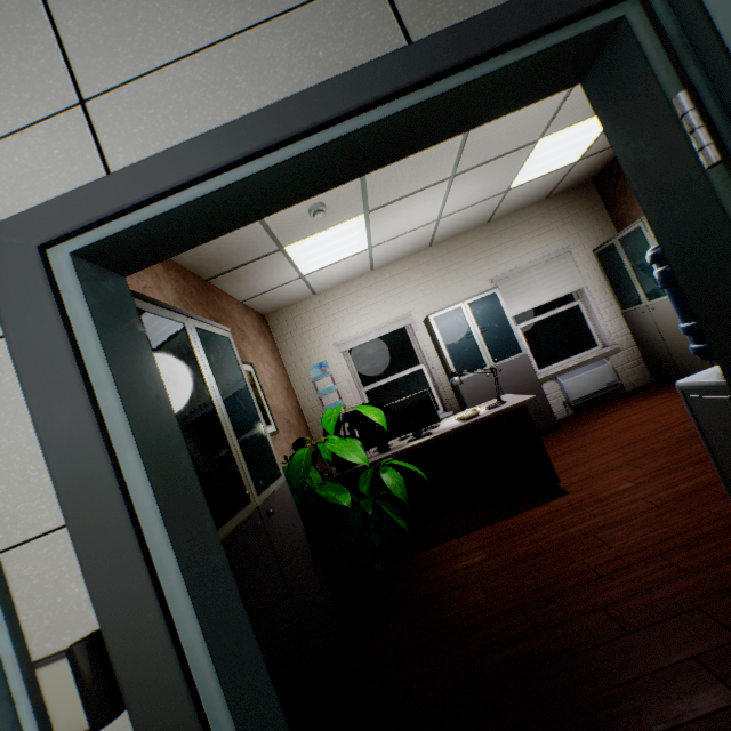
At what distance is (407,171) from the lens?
350 centimetres

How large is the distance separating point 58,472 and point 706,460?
12.9 feet

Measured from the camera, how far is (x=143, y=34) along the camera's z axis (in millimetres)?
936

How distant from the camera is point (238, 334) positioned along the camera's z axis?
4328mm

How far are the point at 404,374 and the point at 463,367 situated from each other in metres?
1.03

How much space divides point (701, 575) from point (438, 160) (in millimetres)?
3603

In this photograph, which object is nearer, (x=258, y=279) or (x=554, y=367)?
(x=258, y=279)

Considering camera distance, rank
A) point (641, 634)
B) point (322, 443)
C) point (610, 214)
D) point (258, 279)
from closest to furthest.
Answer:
point (641, 634) < point (322, 443) < point (258, 279) < point (610, 214)

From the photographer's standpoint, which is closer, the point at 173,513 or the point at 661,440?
the point at 173,513

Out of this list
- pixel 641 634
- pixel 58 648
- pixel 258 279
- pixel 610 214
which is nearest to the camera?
pixel 58 648

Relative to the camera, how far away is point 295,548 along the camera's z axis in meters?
2.05

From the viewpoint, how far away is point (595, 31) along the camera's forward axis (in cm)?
89

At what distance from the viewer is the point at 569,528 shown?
105 inches

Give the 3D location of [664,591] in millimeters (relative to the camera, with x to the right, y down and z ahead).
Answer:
(1488, 1124, 1821)

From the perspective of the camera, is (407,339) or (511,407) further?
(407,339)

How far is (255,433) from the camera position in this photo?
85.5 inches

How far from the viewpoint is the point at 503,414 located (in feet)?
11.3

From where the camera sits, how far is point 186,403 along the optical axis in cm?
157

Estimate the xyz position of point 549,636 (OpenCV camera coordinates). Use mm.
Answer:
(922, 1356, 1827)

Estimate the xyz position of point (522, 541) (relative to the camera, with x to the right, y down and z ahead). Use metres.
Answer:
(1.18, 1.33, 2.75)

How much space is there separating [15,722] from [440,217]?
5289mm

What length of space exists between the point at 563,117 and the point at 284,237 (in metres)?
3.05

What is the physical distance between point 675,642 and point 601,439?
9.69 feet
